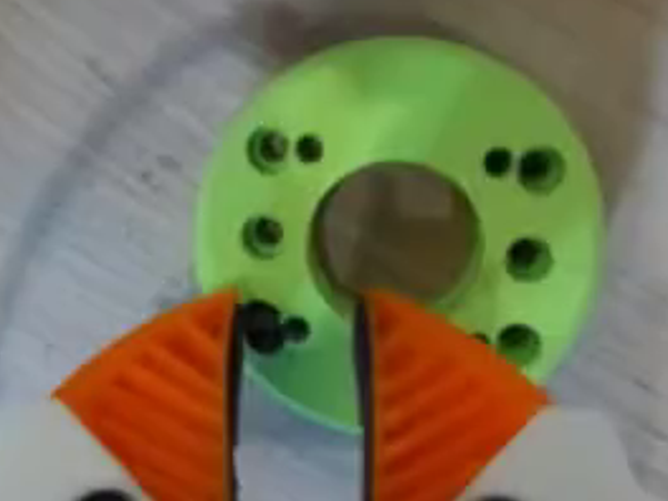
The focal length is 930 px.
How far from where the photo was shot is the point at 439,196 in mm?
217

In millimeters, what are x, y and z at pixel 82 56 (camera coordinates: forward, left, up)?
(216, 59, 46)

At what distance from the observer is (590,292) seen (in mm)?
201

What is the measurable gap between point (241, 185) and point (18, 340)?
0.250ft

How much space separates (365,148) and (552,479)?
8.0 cm

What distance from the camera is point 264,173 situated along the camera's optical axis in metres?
0.200

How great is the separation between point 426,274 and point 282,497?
69 mm

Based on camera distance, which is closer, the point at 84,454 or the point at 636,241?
the point at 84,454

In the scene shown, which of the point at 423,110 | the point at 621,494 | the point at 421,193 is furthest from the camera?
the point at 421,193

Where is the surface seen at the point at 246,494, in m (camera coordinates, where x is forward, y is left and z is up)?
(0.235, 0.023, -0.063)

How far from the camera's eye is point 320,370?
21.2cm

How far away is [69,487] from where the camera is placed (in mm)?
141

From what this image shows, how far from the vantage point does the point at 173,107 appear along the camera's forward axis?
218 mm

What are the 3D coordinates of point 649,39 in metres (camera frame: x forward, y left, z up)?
(0.211, -0.069, 0.047)

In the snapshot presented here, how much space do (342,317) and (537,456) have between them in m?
0.062

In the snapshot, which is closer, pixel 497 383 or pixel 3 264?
pixel 497 383

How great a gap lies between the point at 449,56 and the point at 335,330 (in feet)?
0.209

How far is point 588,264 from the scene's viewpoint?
0.200 metres

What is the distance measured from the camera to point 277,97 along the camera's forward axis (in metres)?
0.197

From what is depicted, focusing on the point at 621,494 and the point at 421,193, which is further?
the point at 421,193

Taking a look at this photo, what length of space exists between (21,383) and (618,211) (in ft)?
0.500

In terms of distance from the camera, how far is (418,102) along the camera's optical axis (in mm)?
195

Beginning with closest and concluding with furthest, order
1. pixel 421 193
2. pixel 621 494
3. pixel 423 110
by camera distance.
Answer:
pixel 621 494, pixel 423 110, pixel 421 193
